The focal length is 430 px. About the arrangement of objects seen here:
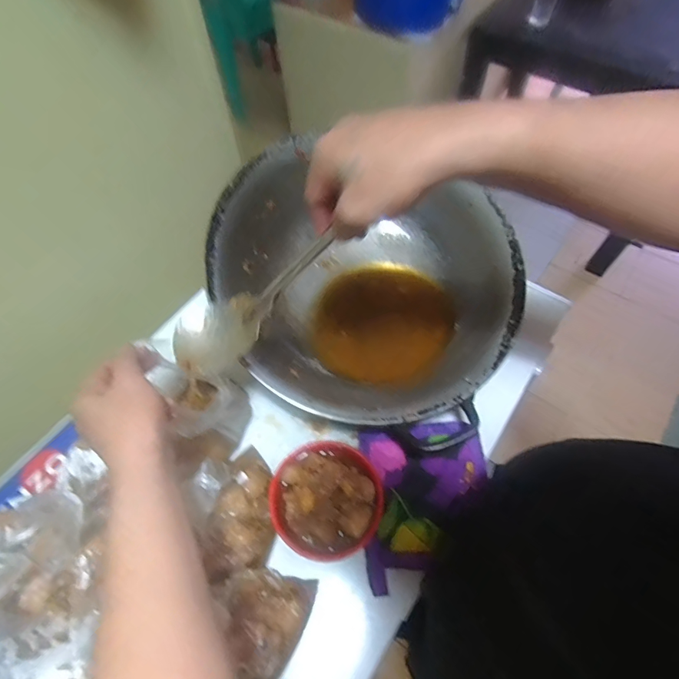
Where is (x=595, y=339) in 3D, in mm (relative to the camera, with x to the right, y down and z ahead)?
(959, 1, 1625)

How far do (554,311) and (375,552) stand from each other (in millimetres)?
453

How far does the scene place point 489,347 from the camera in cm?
57.8

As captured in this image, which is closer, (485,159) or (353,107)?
(485,159)

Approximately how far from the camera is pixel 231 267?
1.944 ft

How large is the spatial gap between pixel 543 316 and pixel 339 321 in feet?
1.04

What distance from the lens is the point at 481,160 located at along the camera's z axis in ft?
0.91

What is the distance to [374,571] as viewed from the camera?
48.6 cm

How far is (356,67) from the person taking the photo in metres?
1.32

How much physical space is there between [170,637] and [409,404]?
0.35 metres

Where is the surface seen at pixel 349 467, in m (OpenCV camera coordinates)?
(0.011, 0.148, 0.502)

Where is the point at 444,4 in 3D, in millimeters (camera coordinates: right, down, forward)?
(278, -889, 1150)

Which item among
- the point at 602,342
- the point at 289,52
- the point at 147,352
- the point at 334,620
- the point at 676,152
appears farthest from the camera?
the point at 602,342

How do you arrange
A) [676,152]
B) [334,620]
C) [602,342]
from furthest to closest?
[602,342] > [334,620] > [676,152]

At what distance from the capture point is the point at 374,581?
478 millimetres

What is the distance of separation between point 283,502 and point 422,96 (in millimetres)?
1299

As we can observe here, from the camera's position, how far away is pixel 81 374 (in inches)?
31.03

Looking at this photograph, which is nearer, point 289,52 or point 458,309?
point 458,309

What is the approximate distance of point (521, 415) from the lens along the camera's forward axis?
150.1cm

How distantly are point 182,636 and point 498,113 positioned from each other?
39.4 centimetres

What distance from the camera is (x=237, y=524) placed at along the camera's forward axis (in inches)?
19.72

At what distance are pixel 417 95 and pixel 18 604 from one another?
4.817 feet

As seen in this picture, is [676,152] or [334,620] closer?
[676,152]
